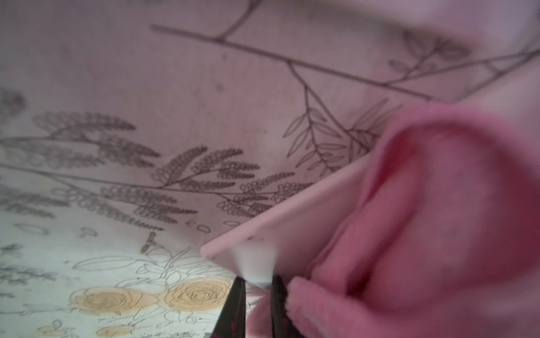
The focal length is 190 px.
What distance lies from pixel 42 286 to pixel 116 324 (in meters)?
0.050

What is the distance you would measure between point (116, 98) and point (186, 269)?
6.8 cm

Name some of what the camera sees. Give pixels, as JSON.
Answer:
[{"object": "flat white drawing tablet", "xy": [292, 222]}, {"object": "crumpled pink cloth", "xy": [438, 204]}]

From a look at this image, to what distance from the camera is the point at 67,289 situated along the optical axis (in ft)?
0.245

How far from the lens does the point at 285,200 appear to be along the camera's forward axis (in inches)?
2.60

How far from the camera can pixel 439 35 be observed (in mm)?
41

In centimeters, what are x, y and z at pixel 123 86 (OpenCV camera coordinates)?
(-2.7, -1.6, 3.7)

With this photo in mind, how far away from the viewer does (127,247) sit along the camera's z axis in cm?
6.6

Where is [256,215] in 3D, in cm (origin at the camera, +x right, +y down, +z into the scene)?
(-0.3, 1.4, 6.8)

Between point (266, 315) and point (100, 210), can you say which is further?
point (266, 315)

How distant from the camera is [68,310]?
0.278 ft

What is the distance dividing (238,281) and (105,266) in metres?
0.052

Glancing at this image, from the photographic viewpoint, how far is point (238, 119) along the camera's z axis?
45 millimetres

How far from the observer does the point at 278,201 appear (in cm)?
6.6

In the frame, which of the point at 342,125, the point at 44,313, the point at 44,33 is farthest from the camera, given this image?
the point at 44,313

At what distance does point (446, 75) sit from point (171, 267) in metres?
0.108

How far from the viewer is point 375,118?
5.2 centimetres

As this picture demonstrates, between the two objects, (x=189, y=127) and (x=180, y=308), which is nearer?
(x=189, y=127)
